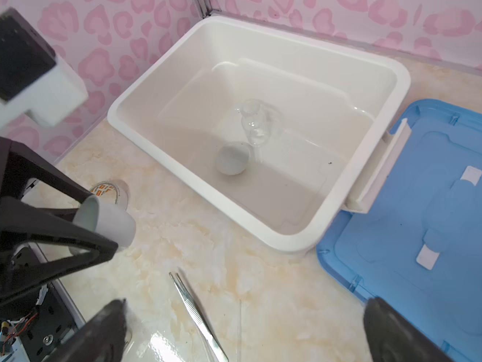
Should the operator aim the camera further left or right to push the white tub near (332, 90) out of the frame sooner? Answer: left
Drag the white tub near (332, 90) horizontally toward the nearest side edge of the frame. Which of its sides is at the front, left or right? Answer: right
